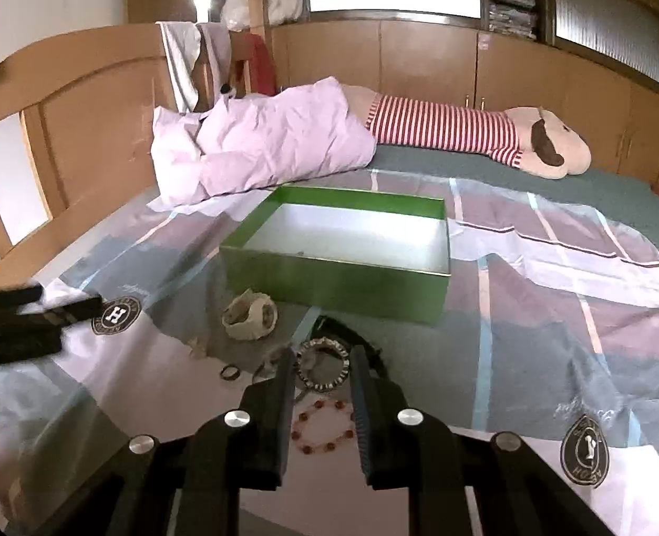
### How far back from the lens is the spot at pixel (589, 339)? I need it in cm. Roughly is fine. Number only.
31

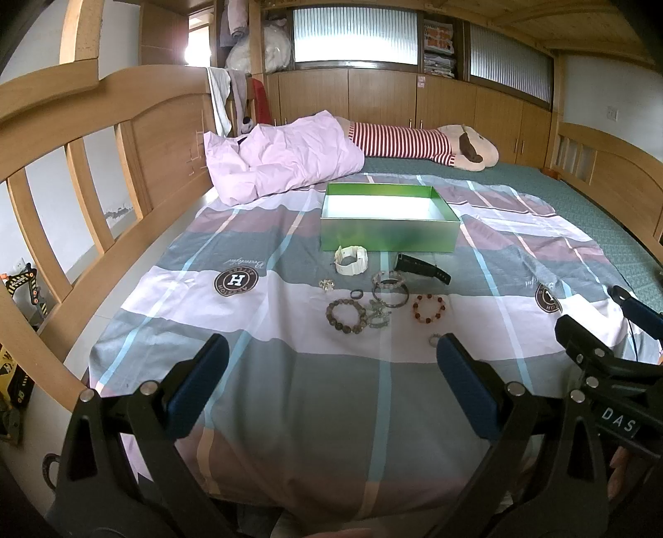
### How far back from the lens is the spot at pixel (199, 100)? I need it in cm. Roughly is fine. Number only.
60

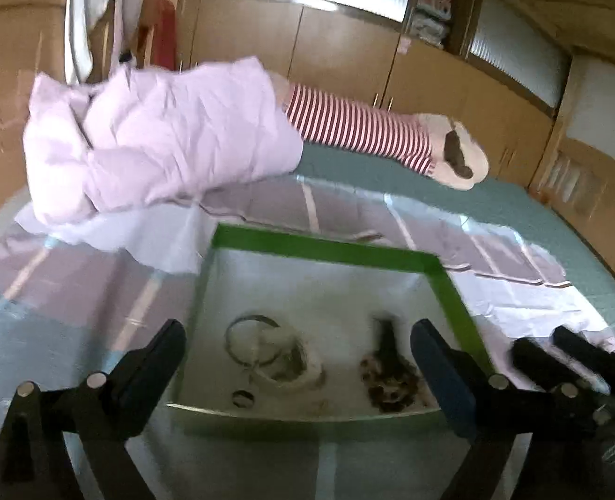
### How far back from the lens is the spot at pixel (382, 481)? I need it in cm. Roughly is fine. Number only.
18

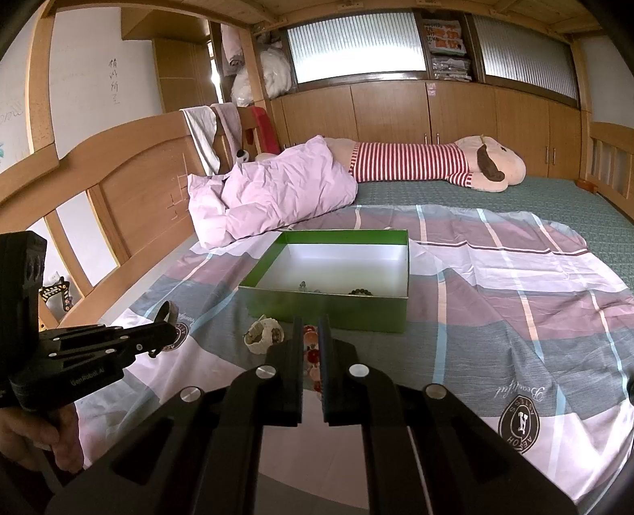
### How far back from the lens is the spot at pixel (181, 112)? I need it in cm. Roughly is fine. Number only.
65

